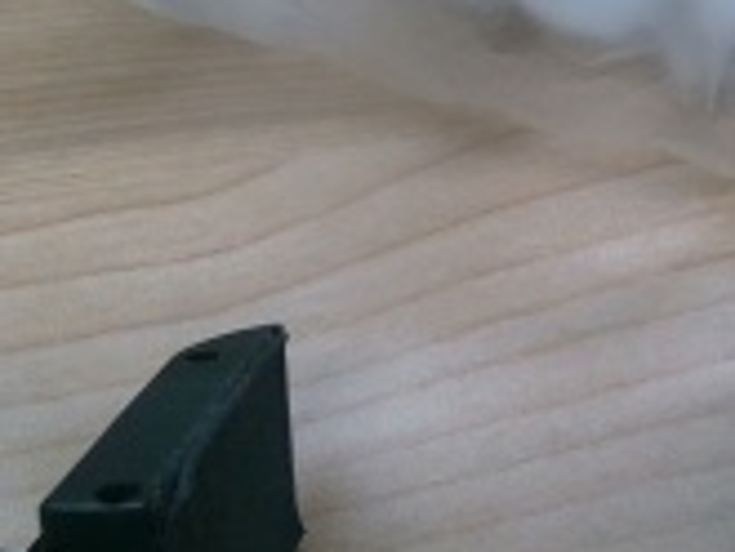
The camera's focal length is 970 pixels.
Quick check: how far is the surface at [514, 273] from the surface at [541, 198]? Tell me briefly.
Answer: The 3D distance between the surface at [514, 273] and the surface at [541, 198] comes to 0.5 inches.
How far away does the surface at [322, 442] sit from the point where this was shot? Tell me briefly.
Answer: In this image, the depth of the surface at [322, 442] is roughly 4.4 inches.
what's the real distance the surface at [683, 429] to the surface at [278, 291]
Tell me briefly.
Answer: The estimated distance from the surface at [278, 291] to the surface at [683, 429] is 2.1 inches.
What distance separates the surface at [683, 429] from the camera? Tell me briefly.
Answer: The depth of the surface at [683, 429] is 4.3 inches.
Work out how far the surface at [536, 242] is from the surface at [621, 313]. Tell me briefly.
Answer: The 3D distance between the surface at [536, 242] and the surface at [621, 313] comes to 0.6 inches.
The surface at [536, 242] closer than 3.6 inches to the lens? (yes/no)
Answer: No.
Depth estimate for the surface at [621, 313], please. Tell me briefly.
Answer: The distance between the lens and the surface at [621, 313] is 4.7 inches.
